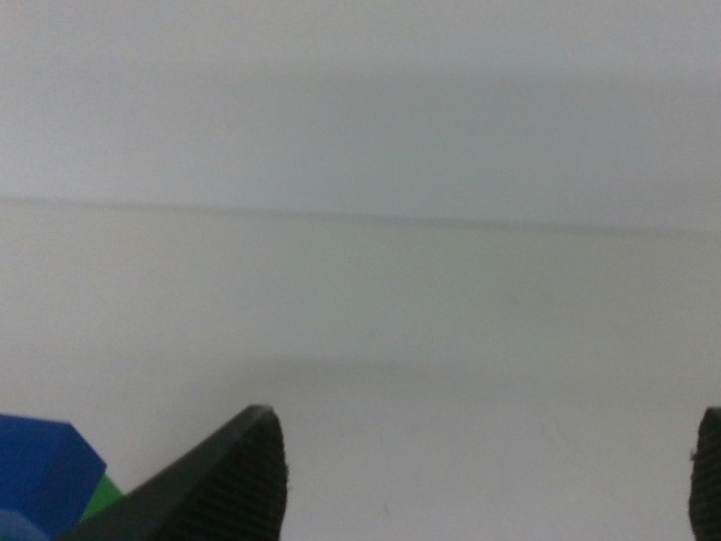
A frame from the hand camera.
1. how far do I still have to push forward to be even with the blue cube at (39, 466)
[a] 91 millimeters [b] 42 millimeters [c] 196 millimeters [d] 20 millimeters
c
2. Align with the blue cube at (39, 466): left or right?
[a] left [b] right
a
